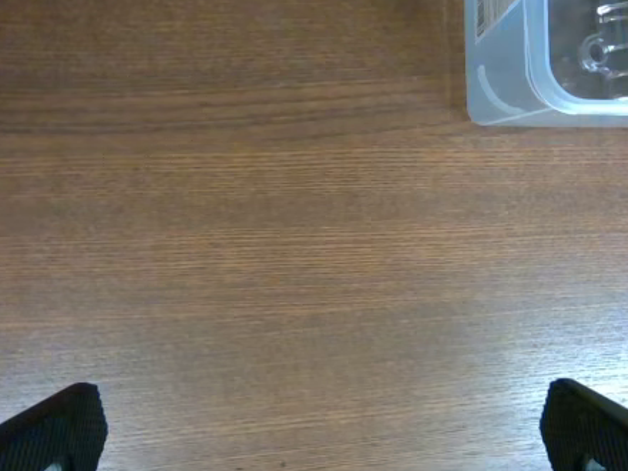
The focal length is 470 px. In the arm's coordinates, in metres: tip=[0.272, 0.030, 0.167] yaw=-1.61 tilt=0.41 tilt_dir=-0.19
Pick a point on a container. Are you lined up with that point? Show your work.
Container: pixel (520, 42)
Where the gripper would land: (304, 284)
Offset right in the image: about 0.086 m
Offset up in the image: about 0.112 m
Image right, in the arm's axes = (cos(yaw), sin(yaw)) = (cos(-1.61), sin(-1.61)) = (-0.039, -0.999)
Image up, in the arm's axes = (-sin(yaw), cos(yaw)) = (0.999, -0.039)
Move = offset right * image right + offset up * image up = 0.086 * (-0.039, -0.999) + 0.112 * (0.999, -0.039) = (0.109, -0.090) m
Goal = tip + move = (0.272, 0.030) + (0.109, -0.090) = (0.381, -0.060) m
Length of the move = sqrt(0.109^2 + (-0.090)^2) = 0.141 m
Lined up (within 0.02 m)? 0.141 >= 0.02, so no
